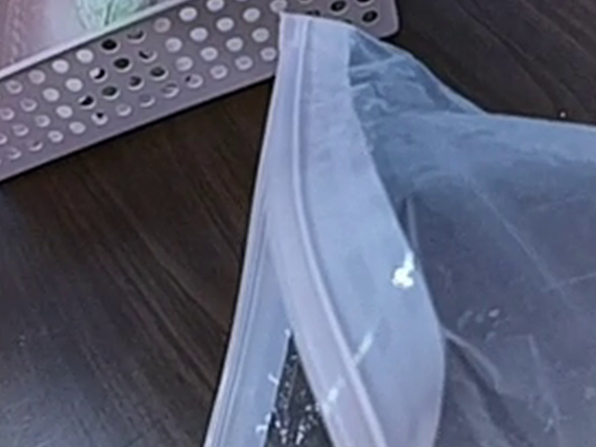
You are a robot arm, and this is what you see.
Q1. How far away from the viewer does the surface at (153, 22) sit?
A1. Roughly 14.2in.

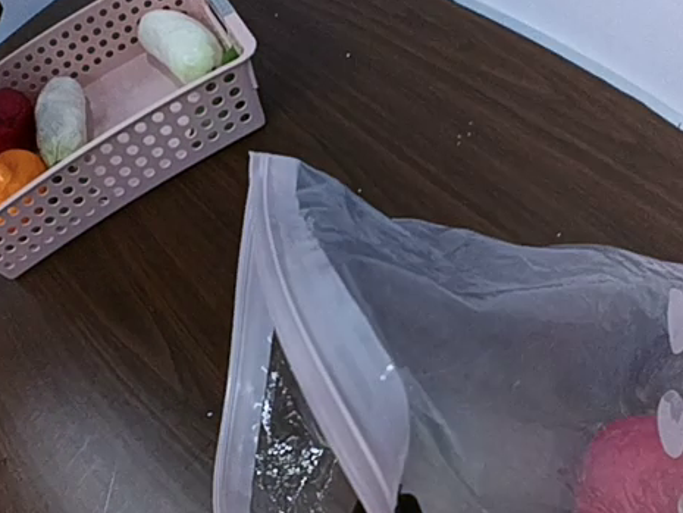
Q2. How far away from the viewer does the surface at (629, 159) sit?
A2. Roughly 13.8in.

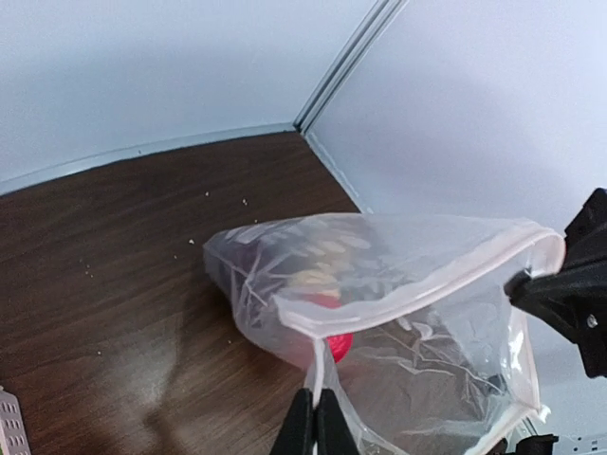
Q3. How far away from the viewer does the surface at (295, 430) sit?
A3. Roughly 2.7in.

